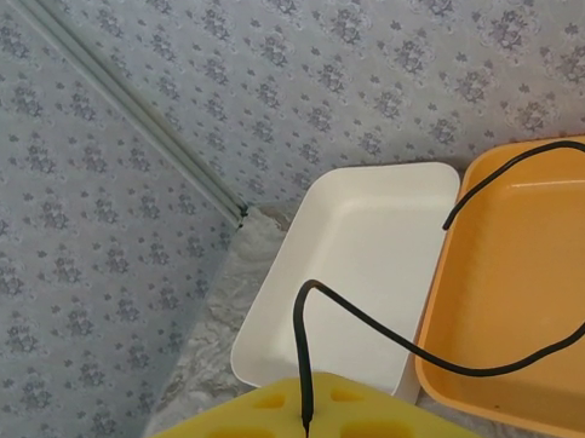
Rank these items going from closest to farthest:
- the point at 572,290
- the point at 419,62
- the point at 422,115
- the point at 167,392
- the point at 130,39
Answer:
the point at 572,290, the point at 419,62, the point at 422,115, the point at 130,39, the point at 167,392

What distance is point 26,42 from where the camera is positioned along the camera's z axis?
0.709 m

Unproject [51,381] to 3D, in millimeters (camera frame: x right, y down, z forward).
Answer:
(-361, 244, 710)

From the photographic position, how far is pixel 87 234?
0.769 m

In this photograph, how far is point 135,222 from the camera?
0.839 metres

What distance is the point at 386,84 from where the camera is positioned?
0.628m

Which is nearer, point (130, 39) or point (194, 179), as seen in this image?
point (130, 39)

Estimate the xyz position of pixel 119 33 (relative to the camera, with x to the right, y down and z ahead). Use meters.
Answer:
(-0.264, -0.284, 0.722)

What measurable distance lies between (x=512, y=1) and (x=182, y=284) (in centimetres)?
71.0

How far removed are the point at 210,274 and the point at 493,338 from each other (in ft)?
1.930

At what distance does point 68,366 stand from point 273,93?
1.720 ft

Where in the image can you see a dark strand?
(302, 341)

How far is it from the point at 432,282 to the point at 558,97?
269mm

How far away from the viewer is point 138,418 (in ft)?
2.697

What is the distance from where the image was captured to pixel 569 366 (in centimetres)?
48.2

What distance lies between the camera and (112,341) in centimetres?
79.1

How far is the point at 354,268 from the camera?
0.725m

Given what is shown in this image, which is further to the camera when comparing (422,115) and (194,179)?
(194,179)
